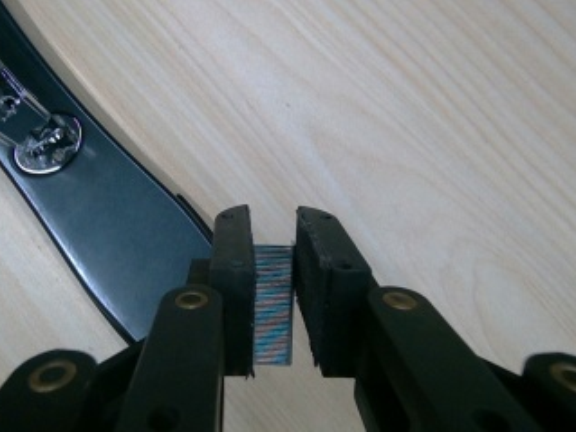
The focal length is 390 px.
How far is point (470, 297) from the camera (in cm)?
16.0
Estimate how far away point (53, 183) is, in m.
0.148
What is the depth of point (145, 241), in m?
0.145
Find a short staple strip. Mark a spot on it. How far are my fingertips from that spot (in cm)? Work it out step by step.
Where the fingertips would meet: pixel (270, 237), depth ≈ 11.2 cm
Short staple strip: pixel (273, 297), depth ≈ 9.9 cm
Ahead = object depth - fingertip depth = 9.9 - 11.2 = -1.3 cm
Right of the fingertips ≈ 0.0 cm
Down from the fingertips ≈ 1.4 cm
Total distance = √(ahead² + right² + down²) = √((-1.3)² + 0.0² + 1.4²) = 1.9 cm
